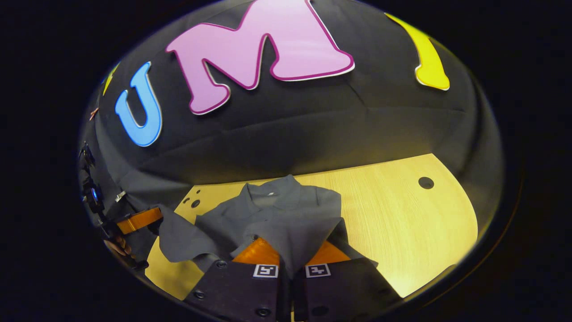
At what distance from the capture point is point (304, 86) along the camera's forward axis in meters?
0.228

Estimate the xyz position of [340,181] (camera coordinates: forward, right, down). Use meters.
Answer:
(0.405, 0.160, 0.058)

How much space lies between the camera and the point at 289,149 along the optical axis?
1.203ft

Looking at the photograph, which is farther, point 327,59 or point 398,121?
point 398,121

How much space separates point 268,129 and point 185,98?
0.751 feet

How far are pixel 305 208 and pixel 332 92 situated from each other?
311 mm

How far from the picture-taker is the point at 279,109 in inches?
10.67

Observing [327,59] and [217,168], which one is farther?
[217,168]

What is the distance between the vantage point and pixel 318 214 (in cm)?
31.6

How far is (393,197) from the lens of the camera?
28.8 cm

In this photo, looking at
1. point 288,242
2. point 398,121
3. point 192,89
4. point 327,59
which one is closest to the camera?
point 288,242

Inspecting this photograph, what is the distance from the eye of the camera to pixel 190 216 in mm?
455

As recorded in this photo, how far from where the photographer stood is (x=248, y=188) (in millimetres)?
476

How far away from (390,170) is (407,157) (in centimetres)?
9.6

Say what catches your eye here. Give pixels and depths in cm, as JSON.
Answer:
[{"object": "dark grey collared shirt", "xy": [272, 214], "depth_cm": 37.2}, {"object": "yellow wooden bench", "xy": [402, 219], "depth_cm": 22.5}]

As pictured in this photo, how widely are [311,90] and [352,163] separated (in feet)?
0.902

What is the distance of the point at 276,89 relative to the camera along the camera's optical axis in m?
0.236

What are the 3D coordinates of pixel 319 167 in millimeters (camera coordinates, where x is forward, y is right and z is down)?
(428, 99, 10)
